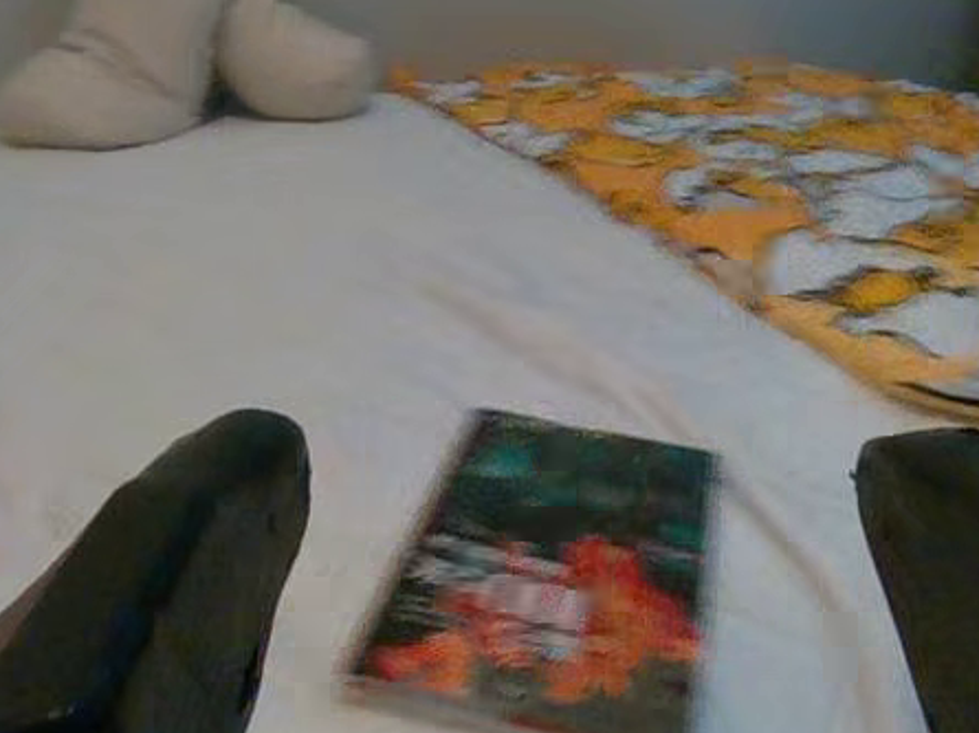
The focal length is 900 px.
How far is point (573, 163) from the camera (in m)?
0.972
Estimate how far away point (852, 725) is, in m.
0.371
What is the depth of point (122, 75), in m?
1.060
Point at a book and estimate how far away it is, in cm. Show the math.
Pixel: (553, 586)
Endpoints: (416, 526), (703, 625)
Apparent size = sqrt((703 - 416)^2 + (625 - 526)^2) = 304 px
Real size ≈ 14.3 cm
Depth = focal length * real size / apparent size = 900 * 14.3 / 304 = 42.3 cm
